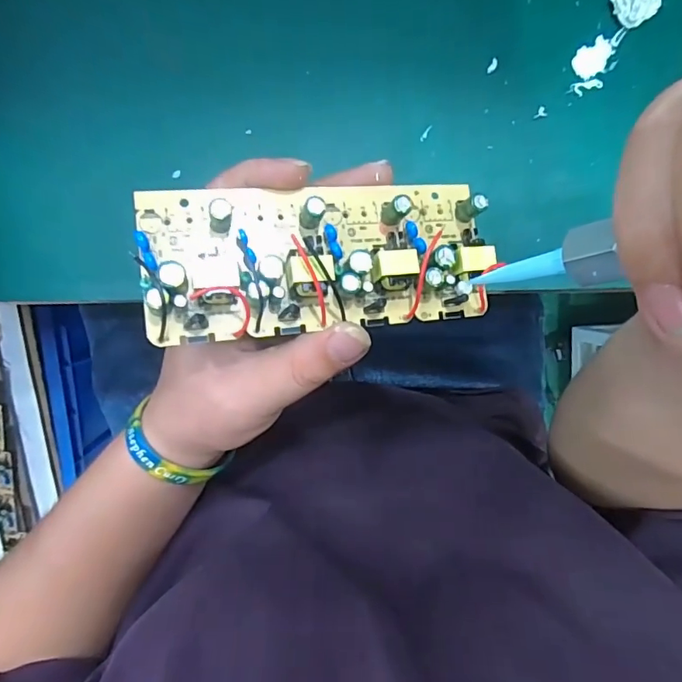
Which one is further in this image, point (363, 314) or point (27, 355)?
point (27, 355)

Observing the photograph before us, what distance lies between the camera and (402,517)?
25.4cm

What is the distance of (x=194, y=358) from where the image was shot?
208mm

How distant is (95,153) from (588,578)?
360 mm

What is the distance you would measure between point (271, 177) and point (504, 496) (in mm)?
198

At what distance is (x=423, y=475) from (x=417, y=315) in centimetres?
11.2

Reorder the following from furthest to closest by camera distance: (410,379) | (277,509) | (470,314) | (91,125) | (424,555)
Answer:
(410,379) → (91,125) → (277,509) → (424,555) → (470,314)

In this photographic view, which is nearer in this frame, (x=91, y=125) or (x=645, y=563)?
(x=645, y=563)

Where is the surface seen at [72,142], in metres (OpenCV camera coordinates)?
(-0.164, -0.122, 0.305)

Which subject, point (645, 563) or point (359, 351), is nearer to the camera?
point (359, 351)

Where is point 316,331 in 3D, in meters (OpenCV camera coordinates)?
(-0.009, -0.004, 0.194)

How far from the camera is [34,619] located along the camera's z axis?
26.0 cm

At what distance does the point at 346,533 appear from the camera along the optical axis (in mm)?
246

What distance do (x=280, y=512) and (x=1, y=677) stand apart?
164 mm

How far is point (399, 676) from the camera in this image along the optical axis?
0.610 ft

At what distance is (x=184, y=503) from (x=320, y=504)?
0.08 meters

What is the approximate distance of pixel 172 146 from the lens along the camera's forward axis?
352mm

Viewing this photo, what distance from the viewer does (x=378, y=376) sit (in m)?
0.39

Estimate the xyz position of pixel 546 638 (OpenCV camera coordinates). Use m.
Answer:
(0.083, 0.119, 0.200)

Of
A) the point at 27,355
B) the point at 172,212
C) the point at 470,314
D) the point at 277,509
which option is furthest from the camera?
the point at 27,355

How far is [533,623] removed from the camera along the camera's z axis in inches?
8.13

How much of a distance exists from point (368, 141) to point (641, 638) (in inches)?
10.30

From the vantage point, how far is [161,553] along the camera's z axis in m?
0.28
